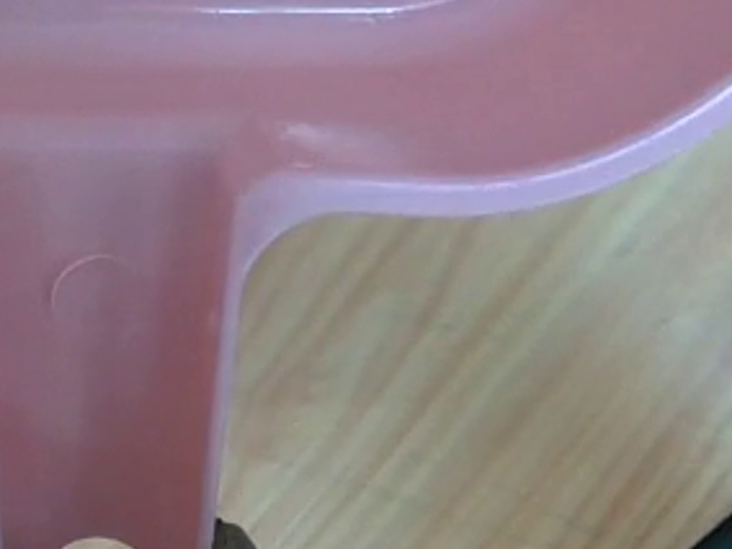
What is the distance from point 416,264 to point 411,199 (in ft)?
0.151

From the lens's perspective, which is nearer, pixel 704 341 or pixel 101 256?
pixel 101 256

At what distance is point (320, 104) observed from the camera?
0.122m

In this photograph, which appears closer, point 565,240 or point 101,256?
point 101,256

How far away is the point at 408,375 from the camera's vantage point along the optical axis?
170 mm

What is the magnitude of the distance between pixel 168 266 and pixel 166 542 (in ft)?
0.103

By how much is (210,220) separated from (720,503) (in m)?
0.125

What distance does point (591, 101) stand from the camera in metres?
0.120

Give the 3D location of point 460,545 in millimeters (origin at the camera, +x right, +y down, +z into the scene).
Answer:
(16, 47, 198)

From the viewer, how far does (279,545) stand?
7.46 inches

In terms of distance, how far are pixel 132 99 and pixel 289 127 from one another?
0.64 inches

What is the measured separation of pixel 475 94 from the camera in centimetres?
12.5

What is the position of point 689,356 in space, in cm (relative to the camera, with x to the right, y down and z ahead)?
(4.6, 1.3, 17.8)

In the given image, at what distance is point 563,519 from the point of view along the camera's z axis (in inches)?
7.76

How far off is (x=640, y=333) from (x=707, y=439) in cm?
2.8

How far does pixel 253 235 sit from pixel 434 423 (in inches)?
2.95

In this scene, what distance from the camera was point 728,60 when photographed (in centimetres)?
11.5

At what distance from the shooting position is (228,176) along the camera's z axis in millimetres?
110

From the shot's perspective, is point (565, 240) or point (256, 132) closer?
point (256, 132)

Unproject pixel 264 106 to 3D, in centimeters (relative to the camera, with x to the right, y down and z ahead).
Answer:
(-1.1, -1.7, 11.9)

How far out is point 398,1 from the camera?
0.130 m
